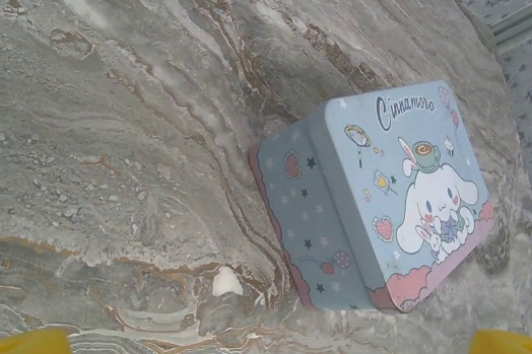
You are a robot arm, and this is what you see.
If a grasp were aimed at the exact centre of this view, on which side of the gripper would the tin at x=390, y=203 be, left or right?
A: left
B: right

B: right

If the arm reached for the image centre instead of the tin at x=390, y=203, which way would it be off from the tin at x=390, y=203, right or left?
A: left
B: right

A: left

